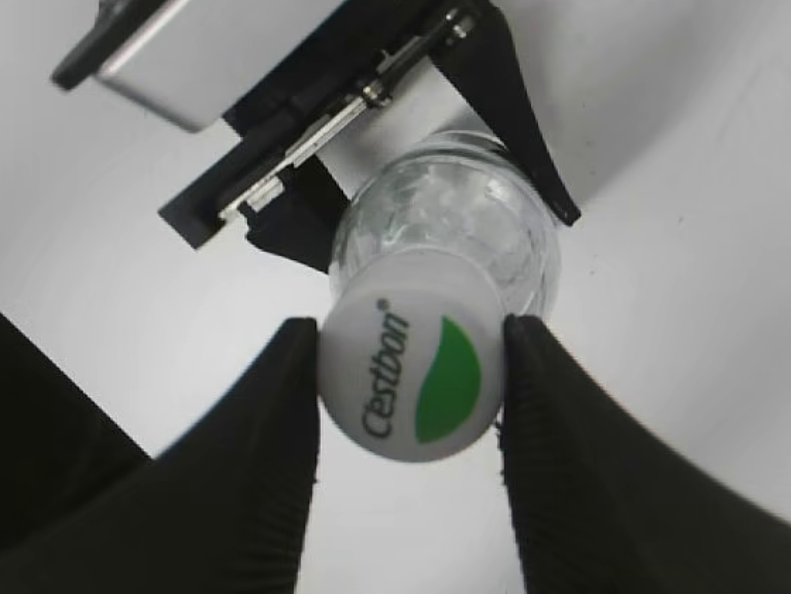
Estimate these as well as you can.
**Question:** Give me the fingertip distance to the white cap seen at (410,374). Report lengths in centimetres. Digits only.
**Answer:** 2.1

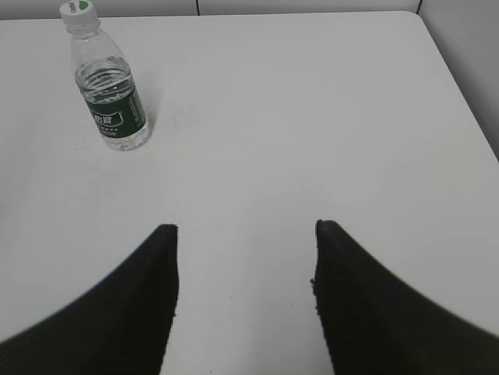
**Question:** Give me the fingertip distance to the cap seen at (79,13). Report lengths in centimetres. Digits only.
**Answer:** 29.9

